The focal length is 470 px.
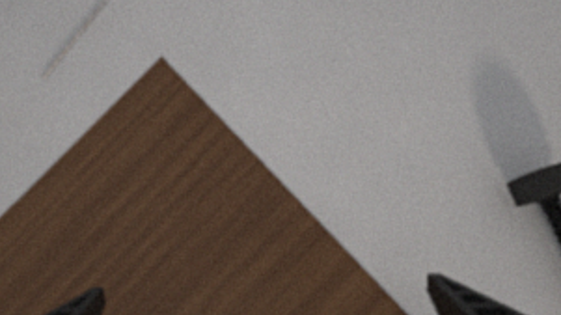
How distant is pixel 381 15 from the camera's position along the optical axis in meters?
0.242

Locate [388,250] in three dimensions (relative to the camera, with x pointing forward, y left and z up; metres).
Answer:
(0.212, -0.048, -0.042)

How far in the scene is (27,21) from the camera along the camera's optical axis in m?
0.301

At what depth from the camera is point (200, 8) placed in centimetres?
27.0

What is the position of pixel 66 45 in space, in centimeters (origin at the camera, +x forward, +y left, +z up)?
(28.4, 13.1, 6.8)

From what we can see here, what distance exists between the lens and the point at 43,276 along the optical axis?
0.250m

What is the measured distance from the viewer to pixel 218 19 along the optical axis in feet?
0.869

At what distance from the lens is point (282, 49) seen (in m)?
0.250

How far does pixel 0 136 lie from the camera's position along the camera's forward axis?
282 mm

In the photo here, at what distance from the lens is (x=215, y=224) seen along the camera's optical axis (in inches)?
9.22
